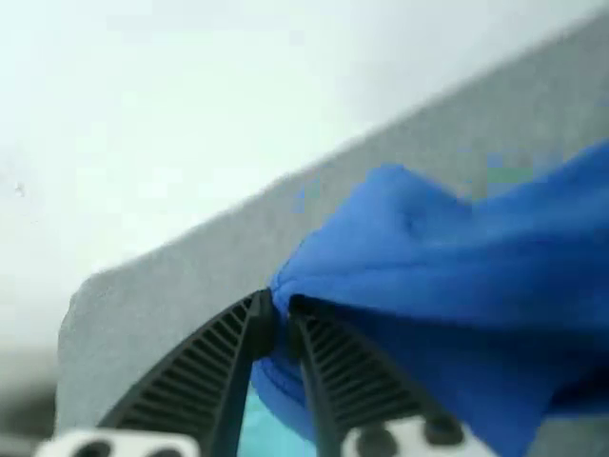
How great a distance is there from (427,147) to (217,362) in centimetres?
34.6

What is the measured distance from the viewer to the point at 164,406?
0.09 m

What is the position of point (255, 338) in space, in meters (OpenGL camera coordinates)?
(-0.011, -0.032, -0.122)

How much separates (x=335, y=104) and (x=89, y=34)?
0.780 feet

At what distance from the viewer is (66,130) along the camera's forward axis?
0.42 m

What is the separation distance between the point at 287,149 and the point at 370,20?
0.15 m

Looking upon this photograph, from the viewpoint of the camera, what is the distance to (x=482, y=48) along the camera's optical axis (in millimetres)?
418

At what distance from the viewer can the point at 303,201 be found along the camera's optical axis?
425 millimetres

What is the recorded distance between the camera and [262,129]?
0.47 meters

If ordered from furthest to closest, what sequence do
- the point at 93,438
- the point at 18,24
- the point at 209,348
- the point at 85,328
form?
the point at 85,328 → the point at 18,24 → the point at 209,348 → the point at 93,438

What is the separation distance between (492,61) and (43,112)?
1.377 ft

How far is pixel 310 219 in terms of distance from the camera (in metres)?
0.41

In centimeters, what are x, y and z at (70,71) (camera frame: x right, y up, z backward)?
(-19.5, 13.2, -37.8)

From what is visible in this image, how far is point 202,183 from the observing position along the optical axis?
1.647 ft

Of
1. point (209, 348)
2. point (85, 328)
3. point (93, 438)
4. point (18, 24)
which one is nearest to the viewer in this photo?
point (93, 438)

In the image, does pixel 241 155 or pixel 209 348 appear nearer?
pixel 209 348

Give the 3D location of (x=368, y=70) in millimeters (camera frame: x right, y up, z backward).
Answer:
(74, 157, -443)

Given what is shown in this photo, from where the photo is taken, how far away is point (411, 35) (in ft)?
1.42

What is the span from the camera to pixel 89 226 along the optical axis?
0.51 metres

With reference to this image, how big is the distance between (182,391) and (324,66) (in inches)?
15.81

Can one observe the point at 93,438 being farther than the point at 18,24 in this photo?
No

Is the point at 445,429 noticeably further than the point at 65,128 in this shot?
No

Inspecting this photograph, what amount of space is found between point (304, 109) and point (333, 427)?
416mm
